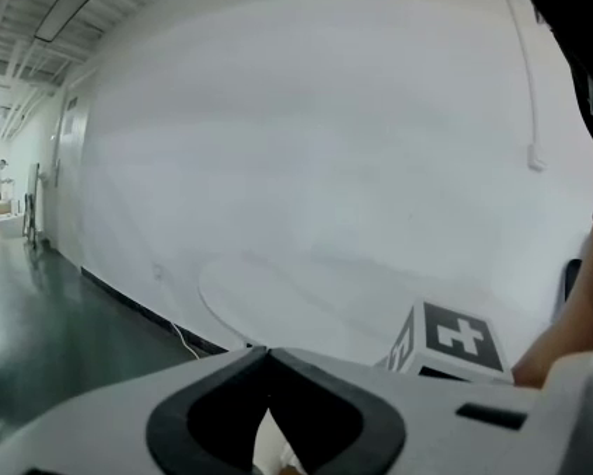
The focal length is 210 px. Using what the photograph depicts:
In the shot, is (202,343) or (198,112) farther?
(202,343)

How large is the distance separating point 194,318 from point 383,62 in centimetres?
168.3

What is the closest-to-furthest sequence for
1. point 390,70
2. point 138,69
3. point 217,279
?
point 217,279 → point 390,70 → point 138,69

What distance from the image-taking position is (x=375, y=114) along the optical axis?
80.8 centimetres

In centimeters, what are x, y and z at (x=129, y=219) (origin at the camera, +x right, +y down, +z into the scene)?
(-120.2, -14.5, 126.1)

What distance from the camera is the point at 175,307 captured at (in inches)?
47.23

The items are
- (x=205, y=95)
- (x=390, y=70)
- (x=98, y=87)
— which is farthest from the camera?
(x=98, y=87)

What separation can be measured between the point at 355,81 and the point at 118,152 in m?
1.693

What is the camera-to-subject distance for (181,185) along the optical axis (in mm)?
1098

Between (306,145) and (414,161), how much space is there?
45.1 cm

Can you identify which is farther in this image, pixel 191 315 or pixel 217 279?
pixel 191 315

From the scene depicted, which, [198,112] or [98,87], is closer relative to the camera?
[198,112]

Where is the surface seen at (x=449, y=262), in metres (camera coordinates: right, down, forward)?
(0.626, 0.097, 0.785)

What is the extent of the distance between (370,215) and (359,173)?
0.581 feet

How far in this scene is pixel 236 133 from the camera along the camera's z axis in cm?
97.8

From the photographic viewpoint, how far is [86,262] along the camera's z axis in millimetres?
1551

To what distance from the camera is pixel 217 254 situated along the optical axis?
1.069 meters

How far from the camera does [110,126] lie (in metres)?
1.281

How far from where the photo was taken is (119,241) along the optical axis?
1.324 m

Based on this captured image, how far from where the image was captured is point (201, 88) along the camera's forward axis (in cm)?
101.1

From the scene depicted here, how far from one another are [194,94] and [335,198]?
1.022m

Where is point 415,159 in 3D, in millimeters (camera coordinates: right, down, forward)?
(481, -313, 787)

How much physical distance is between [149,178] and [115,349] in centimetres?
114.1
